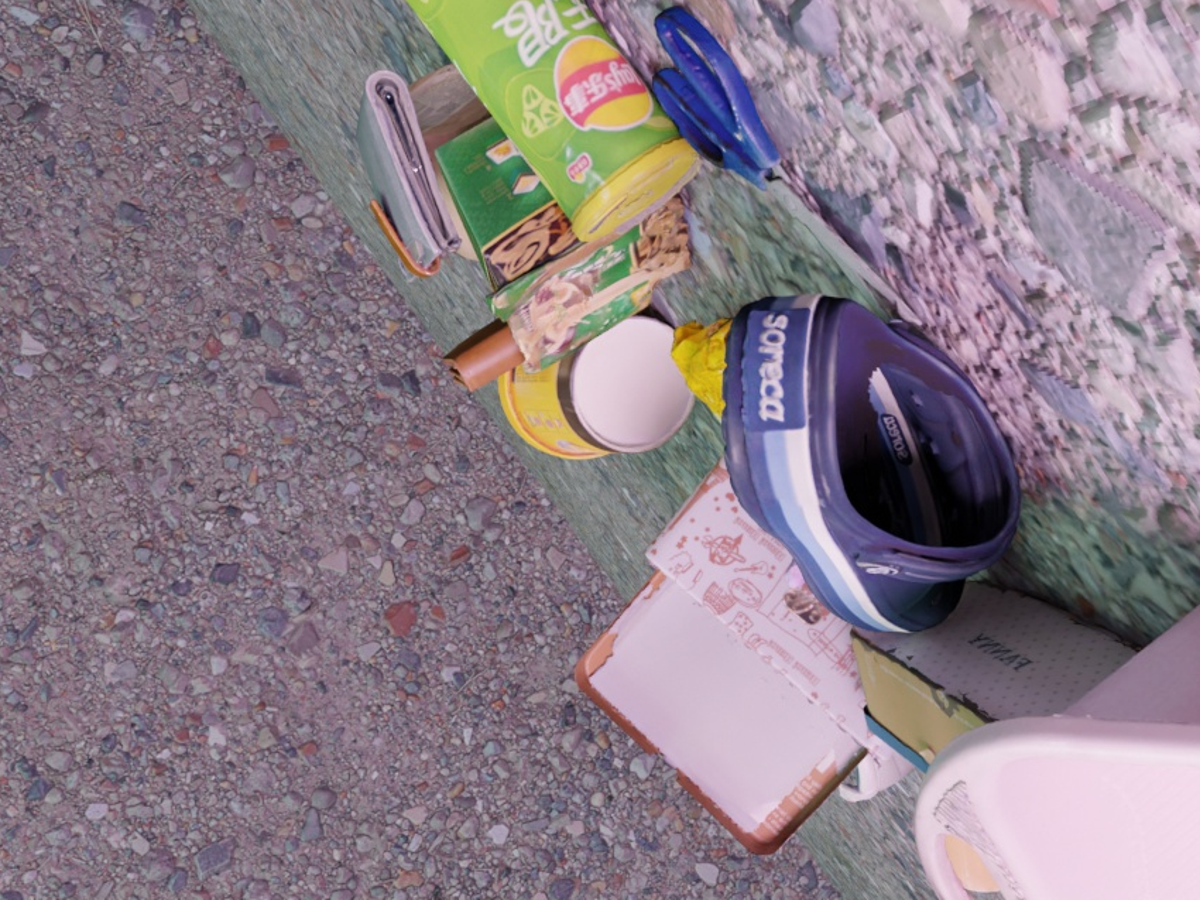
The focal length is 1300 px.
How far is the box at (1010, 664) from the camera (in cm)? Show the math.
Edge pixels: (872, 731), (1108, 633)
Actual span parallel to the image plane ≈ 11.5 cm
Span in the image = √((1108 - 872)² + (731 - 633)²) = 256 px
Depth = focal length × actual span / span in the image = 1300 × 11.5 / 256 = 58.4 cm
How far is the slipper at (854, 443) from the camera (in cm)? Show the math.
Edge pixels: (862, 304), (862, 629)
Actual span parallel to the image plane ≈ 13.1 cm
Span in the image = 629 - 304 = 325 px
Depth = focal length × actual span / span in the image = 1300 × 13.1 / 325 = 52.4 cm
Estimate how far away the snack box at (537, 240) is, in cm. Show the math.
Edge pixels: (486, 120), (608, 328)
Actual span parallel to the image plane ≈ 13.2 cm
Span in the image = √((608 - 486)² + (328 - 120)²) = 241 px
Depth = focal length × actual span / span in the image = 1300 × 13.2 / 241 = 71.2 cm
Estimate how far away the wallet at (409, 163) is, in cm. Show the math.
Edge pixels: (367, 78), (434, 274)
Actual span parallel to the image plane ≈ 11.9 cm
Span in the image = √((434 - 367)² + (274 - 78)²) = 207 px
Depth = focal length × actual span / span in the image = 1300 × 11.9 / 207 = 74.7 cm
